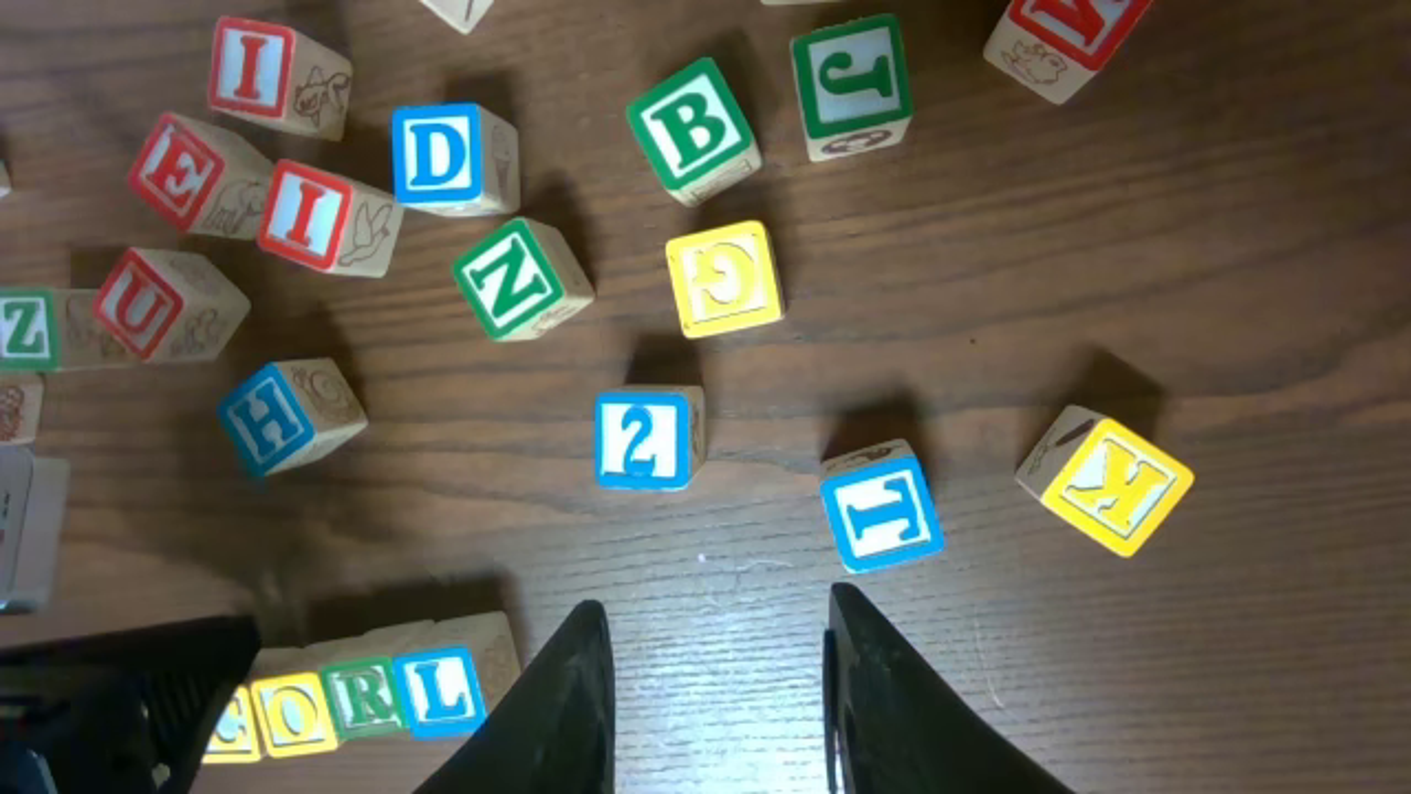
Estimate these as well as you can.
Suppose a calibration error shifted a marker from the green-lettered cube at pixel <688, 122> to the yellow cube at pixel <292, 704>. In which direction is the shift, right or left? left
Reading the picture upward from its lower edge, which comes last, the yellow cube at pixel <292, 704> or the green-lettered cube at pixel <688, 122>? the green-lettered cube
If you walked around to the far side and faced the camera, would the yellow cube at pixel <292, 704> be on your right or left relative to the yellow block at pixel <722, 256>? right
